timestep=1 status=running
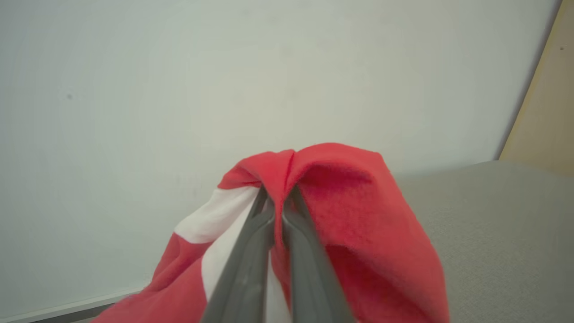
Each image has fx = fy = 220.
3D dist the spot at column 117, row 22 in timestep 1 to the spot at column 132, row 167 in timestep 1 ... 27.5 centimeters
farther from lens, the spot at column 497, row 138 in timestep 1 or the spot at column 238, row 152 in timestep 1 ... The spot at column 497, row 138 in timestep 1
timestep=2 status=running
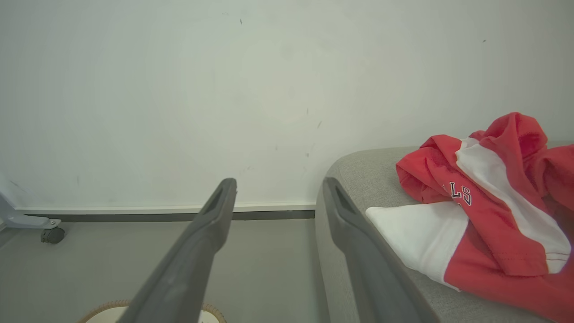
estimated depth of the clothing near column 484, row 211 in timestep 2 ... 20.4 centimeters
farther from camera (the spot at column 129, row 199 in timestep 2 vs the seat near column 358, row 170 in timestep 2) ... The spot at column 129, row 199 in timestep 2
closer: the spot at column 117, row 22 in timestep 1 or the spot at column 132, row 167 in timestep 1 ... The spot at column 117, row 22 in timestep 1
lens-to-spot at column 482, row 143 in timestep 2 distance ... 23.7 centimeters
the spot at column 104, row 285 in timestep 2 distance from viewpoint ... 60.9 centimeters
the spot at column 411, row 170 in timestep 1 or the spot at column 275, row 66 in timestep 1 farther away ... The spot at column 411, row 170 in timestep 1
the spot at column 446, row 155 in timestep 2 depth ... 28.1 centimeters
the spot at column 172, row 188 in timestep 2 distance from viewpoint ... 73.5 centimeters
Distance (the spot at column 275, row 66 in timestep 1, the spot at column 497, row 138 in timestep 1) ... 88.2 centimeters
